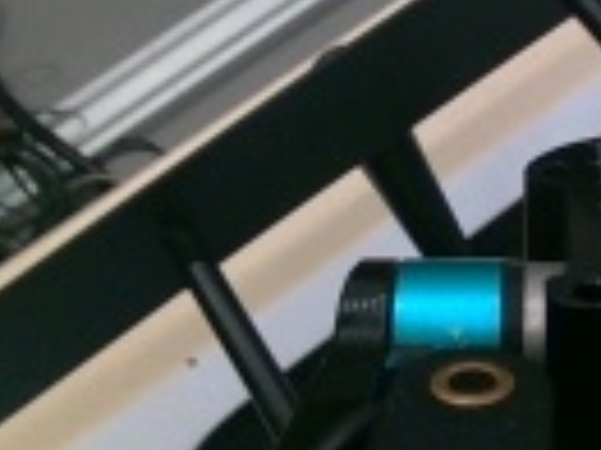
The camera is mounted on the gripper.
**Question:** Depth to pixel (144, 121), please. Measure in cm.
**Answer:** The depth is 118.3 centimetres.

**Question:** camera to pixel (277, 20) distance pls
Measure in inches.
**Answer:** Pixel (277, 20) sits about 45.9 inches away.

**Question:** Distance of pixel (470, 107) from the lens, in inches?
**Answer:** It's roughly 14.2 inches from the lens.

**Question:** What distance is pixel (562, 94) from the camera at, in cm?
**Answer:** About 34.7 centimetres from the camera.

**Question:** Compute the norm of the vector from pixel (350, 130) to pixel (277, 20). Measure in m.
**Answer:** The distance is about 1.044 metres.

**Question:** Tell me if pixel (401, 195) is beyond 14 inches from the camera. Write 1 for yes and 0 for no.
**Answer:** 0

